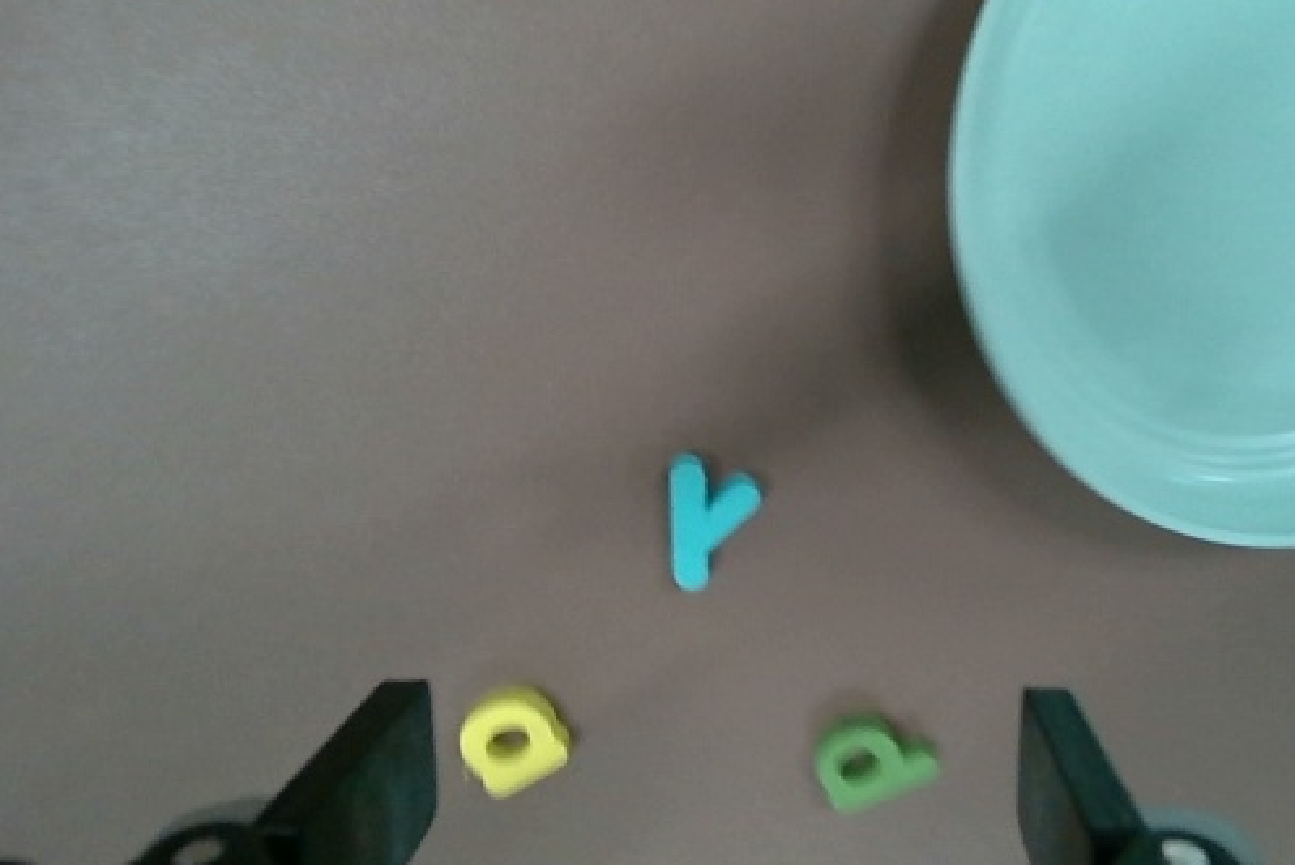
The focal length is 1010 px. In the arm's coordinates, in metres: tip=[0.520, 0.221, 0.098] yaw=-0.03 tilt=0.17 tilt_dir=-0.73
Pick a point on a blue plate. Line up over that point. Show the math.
Blue plate: at (1293, 137)
Going straight down, the gripper lands at: (707, 495)
Offset right in the picture ~ 0.152 m
Offset up in the picture ~ 0.088 m
Picture right, in the arm's axes = (cos(yaw), sin(yaw)) = (cos(-0.03), sin(-0.03)) = (1.000, -0.030)
Picture up, in the arm's axes = (-sin(yaw), cos(yaw)) = (0.030, 1.000)
Move = offset right * picture right + offset up * picture up = 0.152 * (1.000, -0.030) + 0.088 * (0.030, 1.000) = (0.155, 0.083) m
Goal = tip + move = (0.520, 0.221) + (0.155, 0.083) = (0.675, 0.304) m
Distance to move = sqrt(0.155**2 + 0.083**2) = 0.176 m
Lined up already (within 0.02 m)? 0.176 >= 0.02, so no
